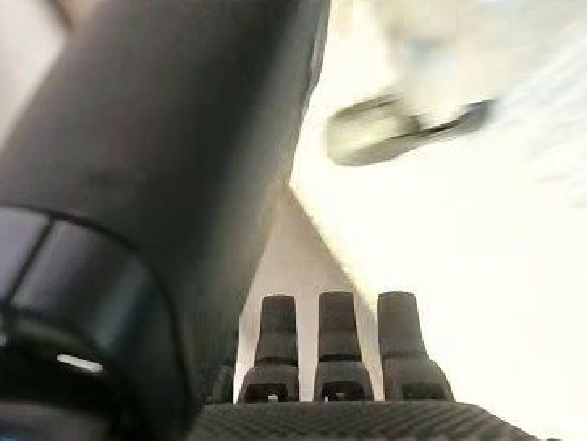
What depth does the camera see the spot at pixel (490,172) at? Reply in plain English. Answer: 61.1 centimeters.
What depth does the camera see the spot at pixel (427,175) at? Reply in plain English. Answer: 62.7 centimeters.
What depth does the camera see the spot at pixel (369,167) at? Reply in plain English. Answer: 64.5 centimeters.
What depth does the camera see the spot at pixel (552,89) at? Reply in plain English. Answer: 59.3 centimeters.
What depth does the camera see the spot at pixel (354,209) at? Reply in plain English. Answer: 65.3 centimeters.
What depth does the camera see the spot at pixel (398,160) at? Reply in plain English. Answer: 63.5 centimeters.
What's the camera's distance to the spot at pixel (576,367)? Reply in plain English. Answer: The depth is 60.9 centimeters.
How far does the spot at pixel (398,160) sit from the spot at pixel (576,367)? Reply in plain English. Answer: Around 33.6 centimeters.
